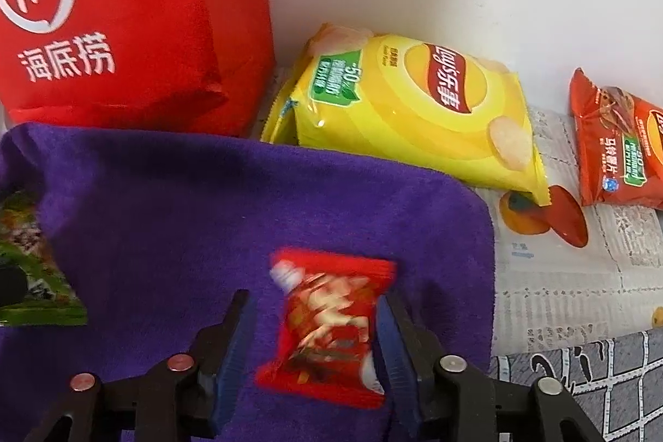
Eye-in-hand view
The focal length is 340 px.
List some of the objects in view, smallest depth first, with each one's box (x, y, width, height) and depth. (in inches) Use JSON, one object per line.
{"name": "red snack packet", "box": [255, 248, 140, 161], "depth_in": 5.2}
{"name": "yellow chip bag", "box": [262, 25, 288, 181], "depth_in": 7.3}

